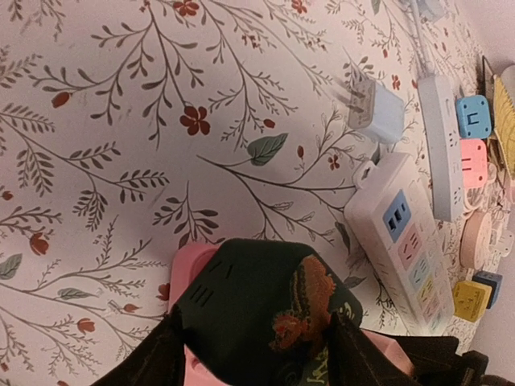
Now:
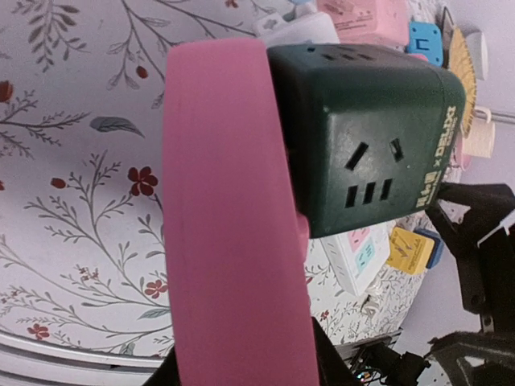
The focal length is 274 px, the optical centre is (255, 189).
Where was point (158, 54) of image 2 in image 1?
[288, 233]
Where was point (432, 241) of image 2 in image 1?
[490, 288]
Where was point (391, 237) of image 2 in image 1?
[454, 292]
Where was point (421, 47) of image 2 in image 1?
[472, 121]
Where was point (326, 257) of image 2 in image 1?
[405, 328]
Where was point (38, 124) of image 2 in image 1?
hidden
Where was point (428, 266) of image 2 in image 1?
[488, 307]
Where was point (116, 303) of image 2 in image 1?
out of view
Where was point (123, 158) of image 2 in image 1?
hidden
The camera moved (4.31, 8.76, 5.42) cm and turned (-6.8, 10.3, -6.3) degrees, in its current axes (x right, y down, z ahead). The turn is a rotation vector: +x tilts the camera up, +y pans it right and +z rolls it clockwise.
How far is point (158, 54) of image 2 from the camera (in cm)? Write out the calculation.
Match in image 1: (288, 233)
Lens distortion: too large to triangulate
Estimated depth ≈ 14.0 cm
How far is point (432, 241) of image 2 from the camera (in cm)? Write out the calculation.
Match in image 1: (490, 288)
Lens distortion: too large to triangulate
Estimated depth ≈ 36.4 cm
